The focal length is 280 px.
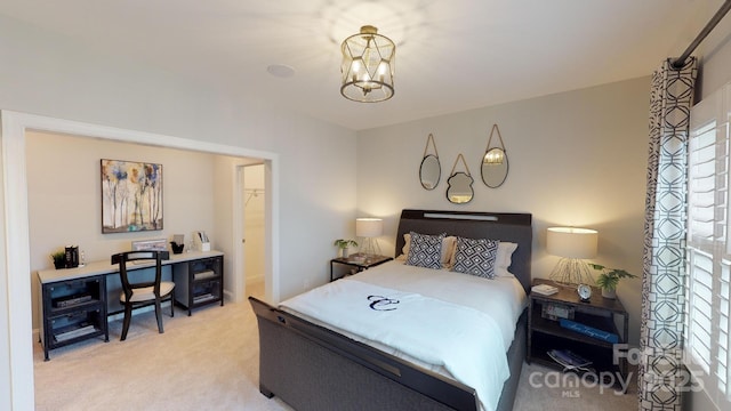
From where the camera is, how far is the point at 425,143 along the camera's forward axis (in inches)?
153

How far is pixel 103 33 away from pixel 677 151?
3.76 metres

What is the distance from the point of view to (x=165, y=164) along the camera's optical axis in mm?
3852

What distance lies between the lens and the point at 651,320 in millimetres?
1746

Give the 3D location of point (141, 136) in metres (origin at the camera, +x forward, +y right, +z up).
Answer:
(2.34, -1.85, 0.57)

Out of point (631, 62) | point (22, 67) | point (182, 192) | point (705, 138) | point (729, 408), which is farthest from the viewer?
point (182, 192)

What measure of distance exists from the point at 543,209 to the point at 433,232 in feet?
4.09

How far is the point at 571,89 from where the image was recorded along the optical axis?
2855 mm

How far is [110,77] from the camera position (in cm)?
220

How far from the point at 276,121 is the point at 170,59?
1.22 metres

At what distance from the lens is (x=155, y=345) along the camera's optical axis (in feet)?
9.38

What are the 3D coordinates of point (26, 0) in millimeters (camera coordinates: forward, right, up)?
(1619, -1933, 1170)

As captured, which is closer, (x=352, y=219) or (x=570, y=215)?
(x=570, y=215)

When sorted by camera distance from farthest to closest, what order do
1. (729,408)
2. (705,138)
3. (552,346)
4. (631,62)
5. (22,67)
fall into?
(552,346) → (631,62) → (22,67) → (705,138) → (729,408)

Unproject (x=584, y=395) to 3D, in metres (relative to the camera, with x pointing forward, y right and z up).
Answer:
(2.20, 1.69, -1.47)

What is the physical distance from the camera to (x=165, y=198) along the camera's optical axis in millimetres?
3863

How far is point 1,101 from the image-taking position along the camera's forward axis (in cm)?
177

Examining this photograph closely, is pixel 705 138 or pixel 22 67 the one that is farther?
pixel 22 67

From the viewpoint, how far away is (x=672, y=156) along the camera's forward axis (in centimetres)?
170

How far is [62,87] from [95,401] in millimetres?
2271

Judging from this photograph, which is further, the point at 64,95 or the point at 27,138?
the point at 27,138

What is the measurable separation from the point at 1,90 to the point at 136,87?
73 cm

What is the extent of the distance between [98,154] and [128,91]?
63.6 inches
